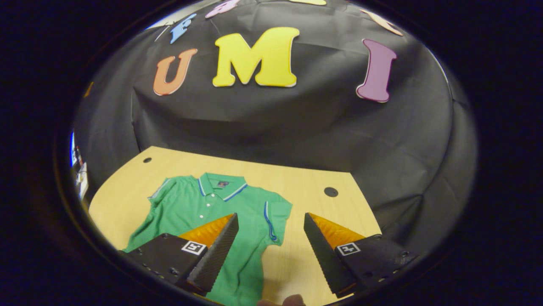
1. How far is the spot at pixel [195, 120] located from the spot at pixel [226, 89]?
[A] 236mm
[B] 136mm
A
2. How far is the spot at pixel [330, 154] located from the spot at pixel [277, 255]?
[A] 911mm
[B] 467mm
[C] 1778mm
B
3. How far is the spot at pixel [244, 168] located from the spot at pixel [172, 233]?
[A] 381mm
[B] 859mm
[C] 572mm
A
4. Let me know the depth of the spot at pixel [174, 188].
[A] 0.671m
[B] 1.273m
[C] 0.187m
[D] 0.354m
D
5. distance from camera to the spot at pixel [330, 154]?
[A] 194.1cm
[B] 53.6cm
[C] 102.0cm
B
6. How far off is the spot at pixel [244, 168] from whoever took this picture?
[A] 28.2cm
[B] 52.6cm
B
